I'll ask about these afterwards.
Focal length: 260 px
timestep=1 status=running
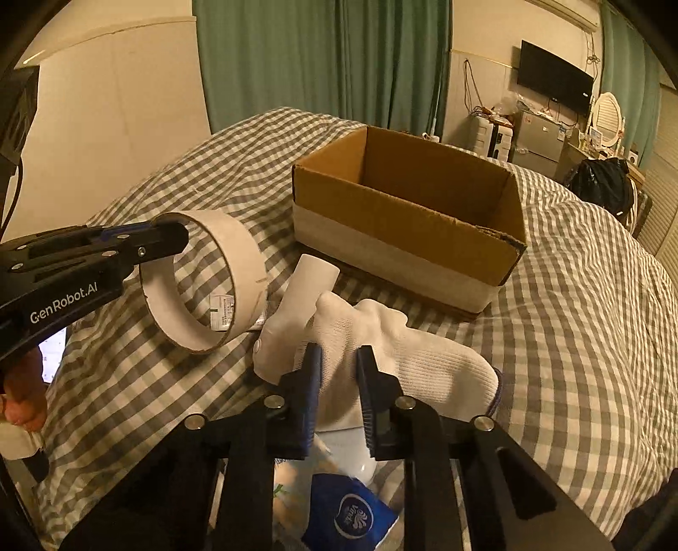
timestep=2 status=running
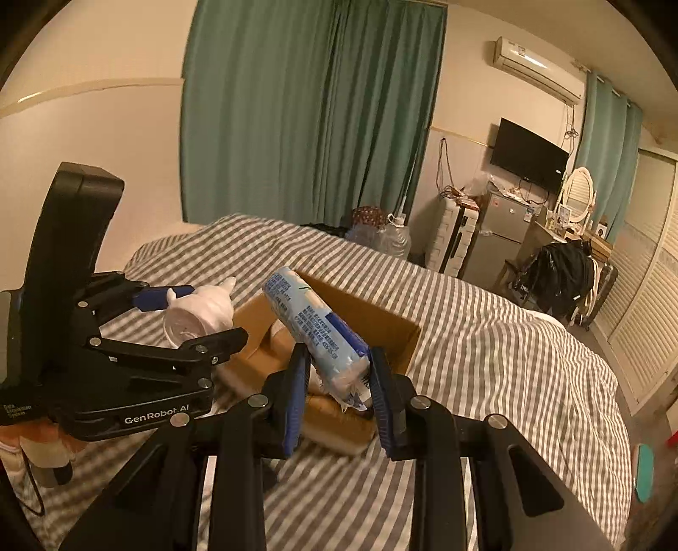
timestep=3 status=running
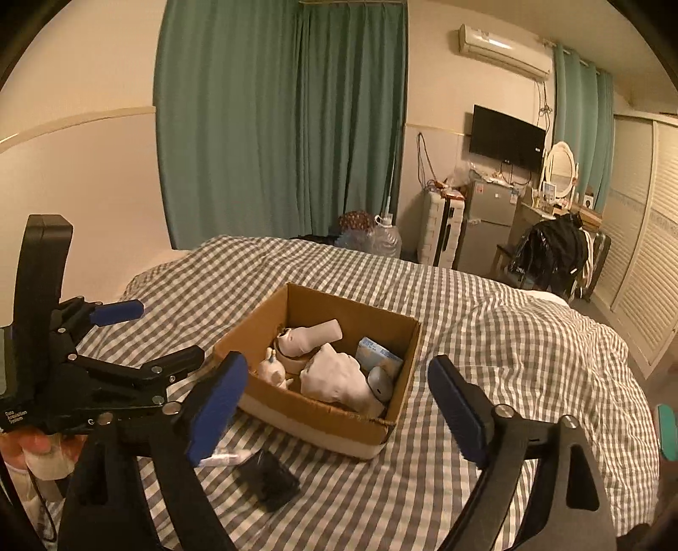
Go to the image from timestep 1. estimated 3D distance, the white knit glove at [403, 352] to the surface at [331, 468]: 71 millimeters
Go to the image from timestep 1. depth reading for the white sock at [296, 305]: 188 millimeters
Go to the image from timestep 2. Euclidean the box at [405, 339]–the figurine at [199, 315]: 305 millimeters
